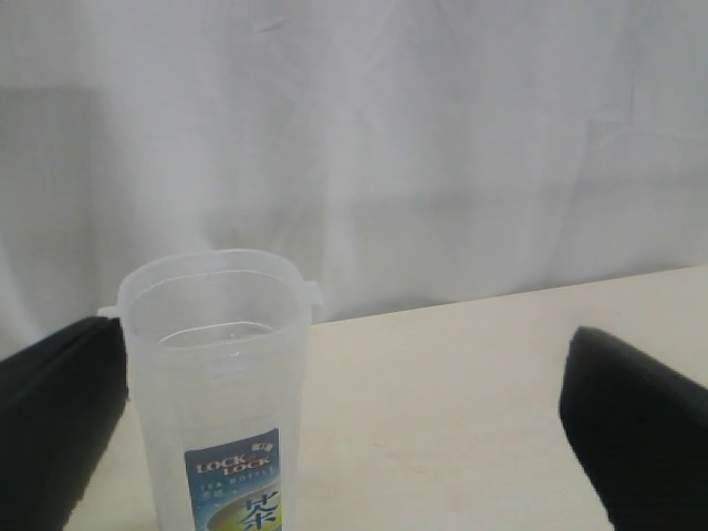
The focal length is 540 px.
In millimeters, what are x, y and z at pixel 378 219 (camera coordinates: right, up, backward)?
(24, 19, -485)

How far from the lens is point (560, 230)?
0.565 m

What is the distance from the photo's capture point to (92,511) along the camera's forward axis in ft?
1.053

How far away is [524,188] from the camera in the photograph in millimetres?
526

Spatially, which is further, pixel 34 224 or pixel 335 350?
pixel 335 350

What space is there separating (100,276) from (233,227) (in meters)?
0.106

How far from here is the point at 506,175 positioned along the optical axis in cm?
51.2

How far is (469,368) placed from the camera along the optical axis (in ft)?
1.503

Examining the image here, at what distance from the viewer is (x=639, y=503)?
0.080 metres

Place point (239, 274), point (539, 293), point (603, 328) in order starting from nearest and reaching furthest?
point (239, 274), point (603, 328), point (539, 293)

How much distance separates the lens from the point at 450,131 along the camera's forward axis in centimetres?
47.3

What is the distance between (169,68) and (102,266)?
0.157 metres

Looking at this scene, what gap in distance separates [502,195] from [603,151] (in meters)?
0.114

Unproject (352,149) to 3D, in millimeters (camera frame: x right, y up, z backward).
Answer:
(1, 75, -448)

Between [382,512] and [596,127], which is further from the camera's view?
[596,127]

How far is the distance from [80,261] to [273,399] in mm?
259

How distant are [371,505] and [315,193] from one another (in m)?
0.237

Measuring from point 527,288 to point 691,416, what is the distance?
0.534 m

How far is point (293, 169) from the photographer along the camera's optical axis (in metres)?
0.438

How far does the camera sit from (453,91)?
0.458m

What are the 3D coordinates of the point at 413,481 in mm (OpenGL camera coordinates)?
(39, -155, -352)

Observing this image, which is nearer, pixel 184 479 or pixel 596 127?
pixel 184 479

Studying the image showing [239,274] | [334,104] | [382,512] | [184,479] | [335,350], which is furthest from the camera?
[335,350]
